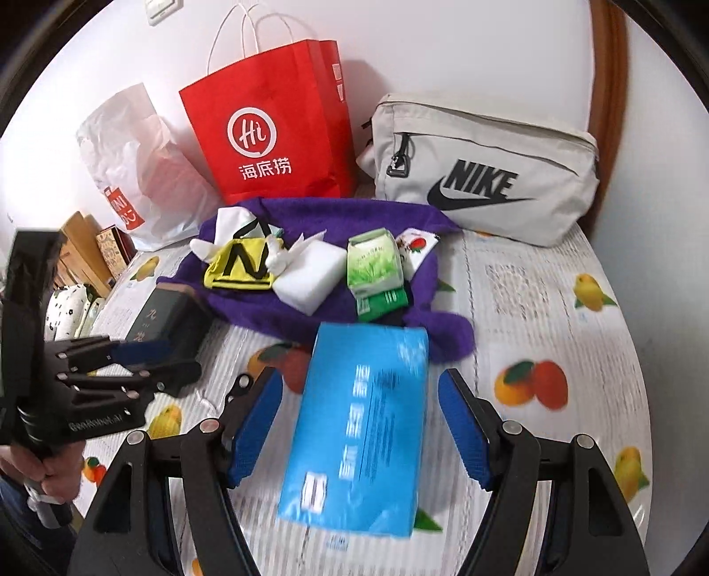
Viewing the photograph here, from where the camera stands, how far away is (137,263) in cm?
43.9

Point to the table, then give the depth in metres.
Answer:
[554, 310], 0.257 metres

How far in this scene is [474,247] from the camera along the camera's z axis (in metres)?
0.331

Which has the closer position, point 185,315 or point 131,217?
point 185,315

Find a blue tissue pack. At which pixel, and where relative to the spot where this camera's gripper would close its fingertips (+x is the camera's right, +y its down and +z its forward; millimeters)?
[359, 426], offset (-1, 43, 33)

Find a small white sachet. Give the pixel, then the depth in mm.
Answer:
[417,246], 300 mm

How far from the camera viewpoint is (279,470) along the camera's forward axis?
0.646 feet

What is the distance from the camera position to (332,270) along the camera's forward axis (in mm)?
292

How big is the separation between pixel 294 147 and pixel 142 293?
361mm

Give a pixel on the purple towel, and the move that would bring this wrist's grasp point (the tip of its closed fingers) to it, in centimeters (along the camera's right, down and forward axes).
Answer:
(319, 213), offset (-6.2, -16.9, 26.4)

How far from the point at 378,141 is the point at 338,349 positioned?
30.6 cm

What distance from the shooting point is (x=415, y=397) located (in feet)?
0.562

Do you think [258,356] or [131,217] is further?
[131,217]

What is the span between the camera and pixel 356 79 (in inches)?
13.51

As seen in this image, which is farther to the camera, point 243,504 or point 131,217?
point 131,217

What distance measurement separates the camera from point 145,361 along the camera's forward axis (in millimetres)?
169

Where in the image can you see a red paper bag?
(270, 133)

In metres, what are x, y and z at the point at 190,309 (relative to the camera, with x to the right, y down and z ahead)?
(-0.193, 0.010, 0.268)

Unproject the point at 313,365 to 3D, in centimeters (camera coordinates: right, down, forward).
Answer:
(-3.4, 4.8, 19.8)

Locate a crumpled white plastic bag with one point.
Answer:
(133, 164)

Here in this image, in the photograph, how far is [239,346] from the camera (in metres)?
0.283

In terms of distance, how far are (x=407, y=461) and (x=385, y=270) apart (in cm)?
18.0

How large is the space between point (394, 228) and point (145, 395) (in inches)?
13.10
